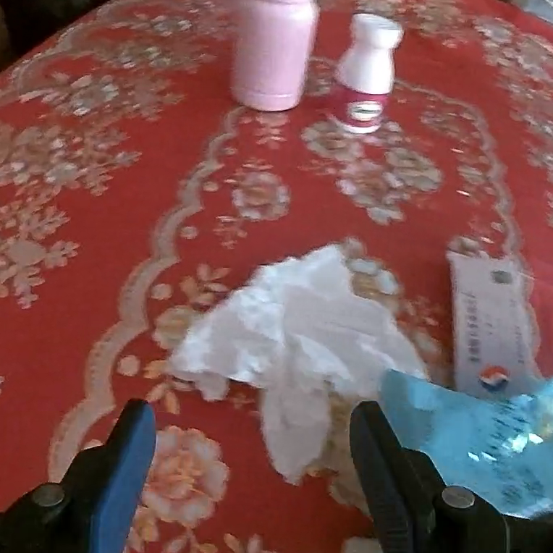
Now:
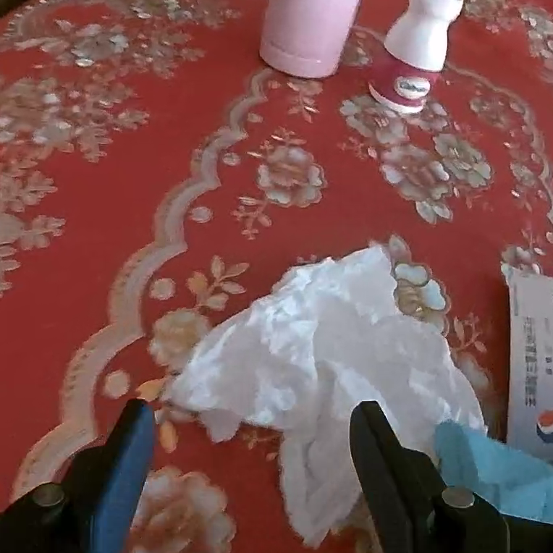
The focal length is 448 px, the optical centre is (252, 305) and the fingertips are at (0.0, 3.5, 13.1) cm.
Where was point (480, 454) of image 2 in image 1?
[416, 391]
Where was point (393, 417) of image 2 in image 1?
[349, 374]
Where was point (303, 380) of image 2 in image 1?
[273, 347]
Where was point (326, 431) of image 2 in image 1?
[296, 387]
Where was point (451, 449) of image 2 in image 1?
[392, 389]
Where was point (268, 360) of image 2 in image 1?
[245, 335]
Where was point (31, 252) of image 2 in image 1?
[53, 270]
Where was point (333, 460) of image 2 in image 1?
[304, 411]
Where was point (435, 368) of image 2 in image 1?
[380, 333]
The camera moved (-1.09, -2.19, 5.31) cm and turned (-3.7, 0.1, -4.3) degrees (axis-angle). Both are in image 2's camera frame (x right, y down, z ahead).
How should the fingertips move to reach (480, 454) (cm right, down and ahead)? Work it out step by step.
Match in image 1: (416, 391)
Lens distortion: too large to triangulate
Estimated depth ~ 13.8 cm
Right of the camera ~ 8.2 cm
Down from the camera ~ 5.3 cm
Offset = (right, down, depth) - fingertips = (8.2, 5.3, 13.8) - (0.0, 3.5, 13.1) = (8.2, 1.8, 0.7) cm
Would closing now pinch that exact spot? no
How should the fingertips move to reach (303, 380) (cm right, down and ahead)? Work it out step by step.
Match in image 1: (273, 347)
Lens distortion: small
Corrected for the turn = (273, 347) rotated by (3.7, -0.1, 4.3) degrees = (270, 319)
Disparity in y = 319 - 380 = -61 px
Pixels from centre = 319 - 305 = 14 px
Depth = (focal length * move down - pixels from centre * move ahead) / disparity = (448 * (-2.19) - 14 * 5.31) / (-61) = (-981.12 - 74.34) / (-61) = -1055.46 / (-61) = 17.3 cm
Right of the camera = (x - centre x) * depth / focal length = (303 - 252) * 17.3 / 448 = 2.0 cm
Down from the camera = (y - centre y) * depth / focal length = (380 - 305) * 17.3 / 448 = 2.9 cm
Offset = (right, down, depth) - fingertips = (2.0, 2.9, 17.3) - (0.0, 3.5, 13.1) = (2.0, -0.6, 4.2) cm
Would closing now pinch that exact spot? no
